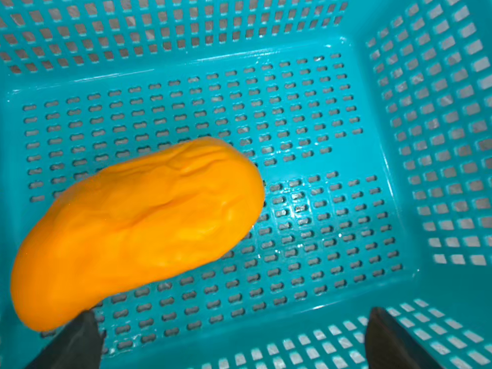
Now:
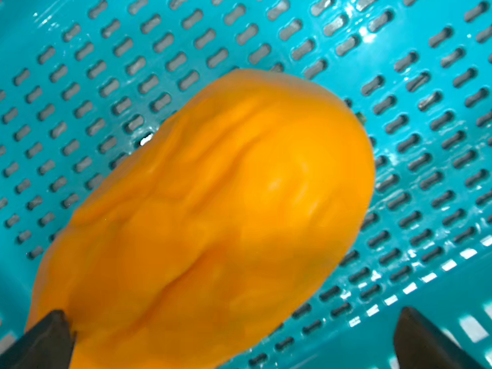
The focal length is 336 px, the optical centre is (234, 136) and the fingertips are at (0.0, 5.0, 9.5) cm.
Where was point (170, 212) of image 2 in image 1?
[171, 173]
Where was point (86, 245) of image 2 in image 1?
[114, 179]
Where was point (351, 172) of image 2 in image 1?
[250, 193]
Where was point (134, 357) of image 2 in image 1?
[106, 252]
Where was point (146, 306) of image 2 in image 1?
[136, 215]
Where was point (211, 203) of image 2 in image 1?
[189, 178]
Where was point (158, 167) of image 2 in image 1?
[173, 155]
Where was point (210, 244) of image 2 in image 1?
[183, 193]
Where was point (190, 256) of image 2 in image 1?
[173, 195]
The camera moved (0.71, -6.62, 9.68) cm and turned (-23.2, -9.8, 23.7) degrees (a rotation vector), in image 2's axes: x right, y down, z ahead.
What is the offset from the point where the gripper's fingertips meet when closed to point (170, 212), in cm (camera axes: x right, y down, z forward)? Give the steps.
Same point in image 1: (171, 173)
Lens distortion: small
Without the rotation = (171, 173) rotated by (23.2, 9.8, -23.7) degrees = (219, 49)
Parallax in y = 49 - 212 = -163 px
Pixels from centre = 49 - 136 = -87 px
Depth = (focal length · move down - pixels from centre · move ahead) / parallax = (336 · (-6.62) - (-87) · 9.68) / (-163) = (-2224.32 - (-842.16)) / (-163) = -1382.16 / (-163) = 8.5 cm
Right of the camera = (x - centre x) · depth / focal length = (170 - 234) · 8.5 / 336 = -1.6 cm
Down from the camera = (y - centre y) · depth / focal length = (212 - 136) · 8.5 / 336 = 1.9 cm
Offset = (right, down, depth) - fingertips = (-1.6, 1.9, 8.5) - (0.0, 5.0, 9.5) = (-1.6, -3.1, -1.0) cm
Between the fingers? no
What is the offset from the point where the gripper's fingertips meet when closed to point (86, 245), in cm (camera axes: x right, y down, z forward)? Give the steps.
Same point in image 1: (114, 179)
Lens distortion: small
Without the rotation = (114, 179) rotated by (23.2, 9.8, -23.7) degrees = (173, 77)
Parallax in y = 77 - 245 = -168 px
Pixels from centre = 77 - 136 = -59 px
Depth = (focal length · move down - pixels from centre · move ahead) / parallax = (336 · (-6.62) - (-59) · 9.68) / (-168) = (-2224.32 - (-571.12)) / (-168) = -1653.2 / (-168) = 9.8 cm
Right of the camera ≈ -4.3 cm
Down from the camera ≈ 3.0 cm
Offset = (right, down, depth) - fingertips = (-4.3, 3.0, 9.8) - (0.0, 5.0, 9.5) = (-4.3, -2.0, 0.3) cm
Between the fingers? maybe
